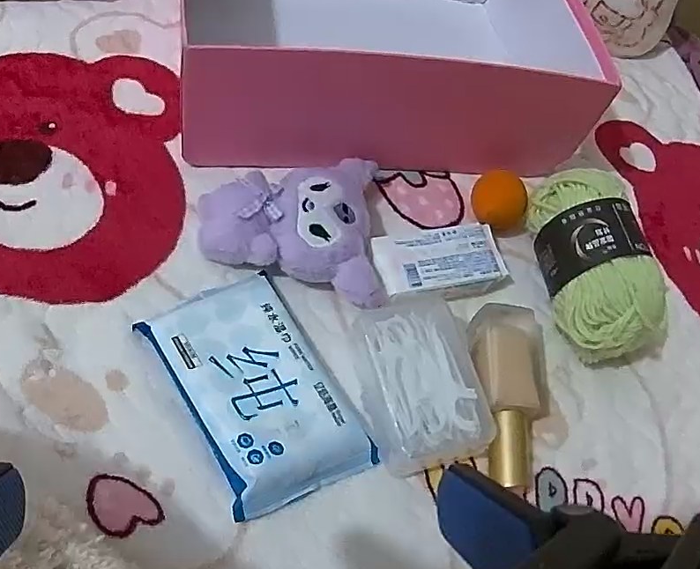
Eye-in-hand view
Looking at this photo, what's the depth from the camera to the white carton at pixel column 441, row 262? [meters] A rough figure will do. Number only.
0.41
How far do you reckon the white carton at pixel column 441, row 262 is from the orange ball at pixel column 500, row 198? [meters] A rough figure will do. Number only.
0.07
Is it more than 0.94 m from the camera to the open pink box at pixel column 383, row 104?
no
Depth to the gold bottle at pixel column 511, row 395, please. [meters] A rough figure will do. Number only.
0.36
